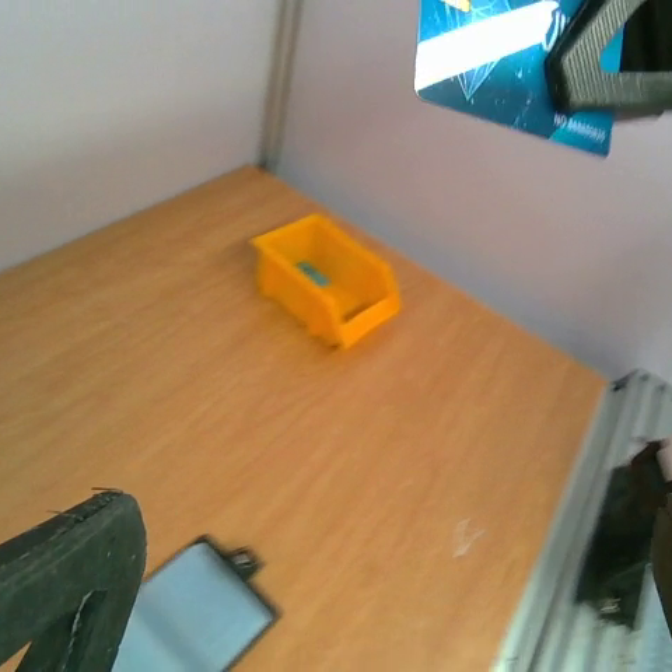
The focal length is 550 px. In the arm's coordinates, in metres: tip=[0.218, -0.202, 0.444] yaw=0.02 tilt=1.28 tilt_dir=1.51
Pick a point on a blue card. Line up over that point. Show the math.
Blue card: at (485, 49)
Spot straight below the gripper: below the image
Offset right in the image: about 0.008 m
Offset up in the image: about 0.109 m
Image right, in the arm's axes = (cos(yaw), sin(yaw)) = (cos(0.02), sin(0.02)) = (1.000, 0.020)
Image up, in the arm's axes = (-sin(yaw), cos(yaw)) = (-0.020, 1.000)
Move = offset right * image right + offset up * image up = 0.008 * (1.000, 0.020) + 0.109 * (-0.020, 1.000) = (0.006, 0.109) m
New position = tip + move = (0.218, -0.202) + (0.006, 0.109) = (0.224, -0.093) m
Distance to move = sqrt(0.006^2 + 0.109^2) = 0.109 m
Already lined up (within 0.02 m)? 0.109 >= 0.02, so no
